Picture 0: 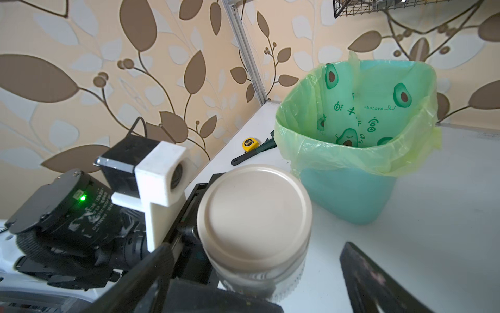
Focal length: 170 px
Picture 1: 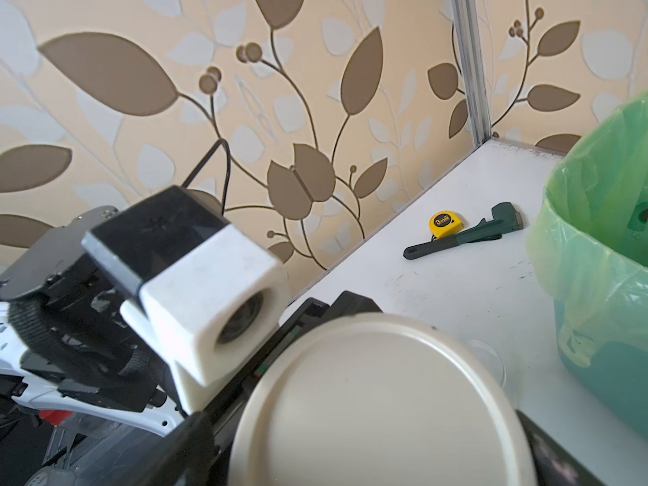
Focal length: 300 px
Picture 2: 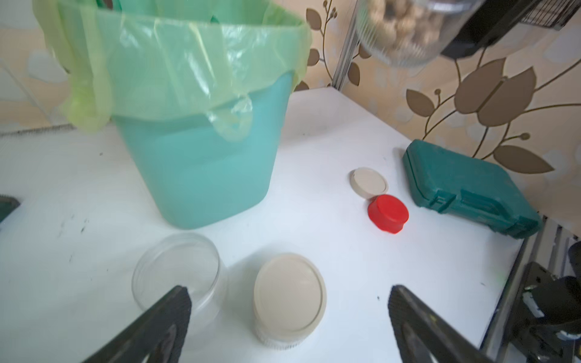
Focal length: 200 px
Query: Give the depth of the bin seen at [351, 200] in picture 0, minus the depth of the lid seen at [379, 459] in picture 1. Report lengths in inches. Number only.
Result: 9.4
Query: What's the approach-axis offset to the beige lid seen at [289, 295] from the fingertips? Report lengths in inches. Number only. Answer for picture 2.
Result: 3.0
